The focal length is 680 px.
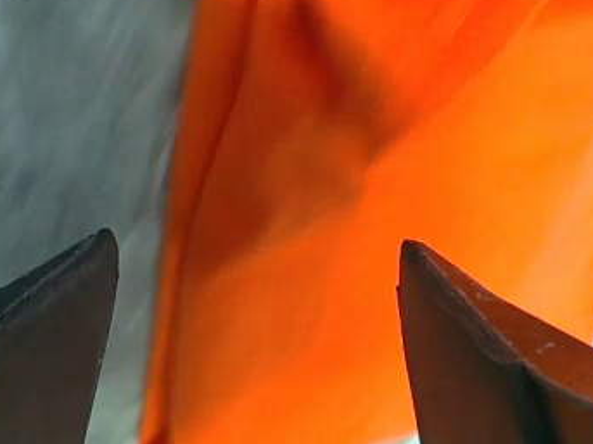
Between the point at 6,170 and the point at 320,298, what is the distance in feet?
0.282

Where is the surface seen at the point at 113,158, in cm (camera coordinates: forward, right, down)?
(14.9, -4.1, -1.4)

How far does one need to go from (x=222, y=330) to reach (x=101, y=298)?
0.043m

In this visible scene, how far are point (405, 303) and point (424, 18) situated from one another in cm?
6.6

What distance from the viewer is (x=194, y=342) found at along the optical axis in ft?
0.566

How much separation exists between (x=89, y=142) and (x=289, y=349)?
0.079 meters

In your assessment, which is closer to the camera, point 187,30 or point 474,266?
point 187,30

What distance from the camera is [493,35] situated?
0.164 meters

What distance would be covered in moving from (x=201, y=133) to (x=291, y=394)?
8.1 cm

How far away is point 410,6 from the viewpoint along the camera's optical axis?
0.505 feet

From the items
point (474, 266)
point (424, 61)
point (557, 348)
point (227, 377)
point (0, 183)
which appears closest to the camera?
point (557, 348)

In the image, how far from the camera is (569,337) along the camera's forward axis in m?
0.094

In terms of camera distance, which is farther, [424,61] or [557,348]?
[424,61]

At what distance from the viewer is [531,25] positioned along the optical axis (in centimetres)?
17.3

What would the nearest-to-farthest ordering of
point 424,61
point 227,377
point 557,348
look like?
point 557,348 → point 424,61 → point 227,377

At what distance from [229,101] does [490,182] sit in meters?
0.085

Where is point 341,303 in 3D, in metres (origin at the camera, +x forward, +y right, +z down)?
(0.187, 0.012, 0.022)

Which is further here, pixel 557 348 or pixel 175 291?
pixel 175 291

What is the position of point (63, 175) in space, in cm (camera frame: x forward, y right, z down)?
(14.5, -5.0, -1.0)

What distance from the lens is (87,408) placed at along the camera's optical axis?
0.433 ft

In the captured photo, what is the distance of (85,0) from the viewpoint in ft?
0.421

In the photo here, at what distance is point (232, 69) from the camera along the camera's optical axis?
15.2cm

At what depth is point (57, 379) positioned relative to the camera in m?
0.114
